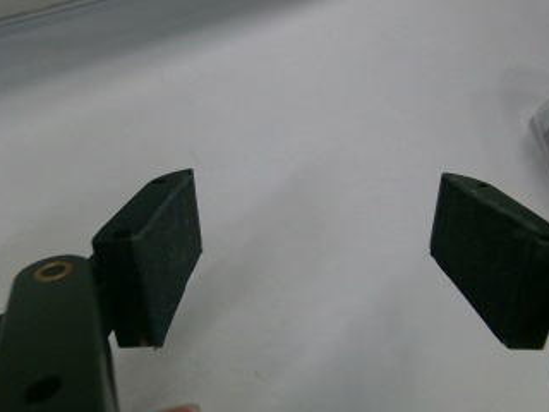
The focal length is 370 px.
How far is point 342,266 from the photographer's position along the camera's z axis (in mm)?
156

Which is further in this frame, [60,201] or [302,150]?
[302,150]

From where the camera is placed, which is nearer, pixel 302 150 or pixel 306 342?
pixel 306 342

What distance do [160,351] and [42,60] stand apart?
5.39 inches

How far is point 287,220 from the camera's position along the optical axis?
160mm

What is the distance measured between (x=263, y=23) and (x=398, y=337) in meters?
0.181

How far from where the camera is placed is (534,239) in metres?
0.070

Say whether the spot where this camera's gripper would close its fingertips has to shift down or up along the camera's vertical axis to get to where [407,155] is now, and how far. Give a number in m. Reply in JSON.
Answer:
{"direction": "up", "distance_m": 0.029}

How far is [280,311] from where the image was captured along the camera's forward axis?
142mm

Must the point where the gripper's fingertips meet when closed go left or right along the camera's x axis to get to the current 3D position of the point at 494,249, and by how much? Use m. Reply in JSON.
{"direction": "right", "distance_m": 0.034}

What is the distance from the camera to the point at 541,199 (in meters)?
0.202

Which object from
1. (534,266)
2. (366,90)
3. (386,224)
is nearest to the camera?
(534,266)

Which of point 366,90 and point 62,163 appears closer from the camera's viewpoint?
point 62,163

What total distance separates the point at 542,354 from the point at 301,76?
0.178 metres

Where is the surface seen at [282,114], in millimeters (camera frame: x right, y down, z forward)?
(4, -46, 187)

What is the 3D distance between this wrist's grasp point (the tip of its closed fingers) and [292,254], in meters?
0.047

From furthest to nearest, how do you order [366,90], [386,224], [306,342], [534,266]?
[366,90]
[386,224]
[306,342]
[534,266]

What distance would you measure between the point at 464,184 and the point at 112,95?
0.491 ft

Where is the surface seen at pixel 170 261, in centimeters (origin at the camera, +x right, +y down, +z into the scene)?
(-2.4, 1.3, 8.7)

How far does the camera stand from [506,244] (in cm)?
7.7

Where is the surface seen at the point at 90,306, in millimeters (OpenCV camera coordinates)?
(-31, 17, 64)

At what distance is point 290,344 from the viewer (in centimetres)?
13.7

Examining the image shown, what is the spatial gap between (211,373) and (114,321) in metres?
0.061

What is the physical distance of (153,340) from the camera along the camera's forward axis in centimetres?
7.8

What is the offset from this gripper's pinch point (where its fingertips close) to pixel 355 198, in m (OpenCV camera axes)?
(0.023, -0.006, 0.063)

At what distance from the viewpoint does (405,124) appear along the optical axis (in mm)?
204

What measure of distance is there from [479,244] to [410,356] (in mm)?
78
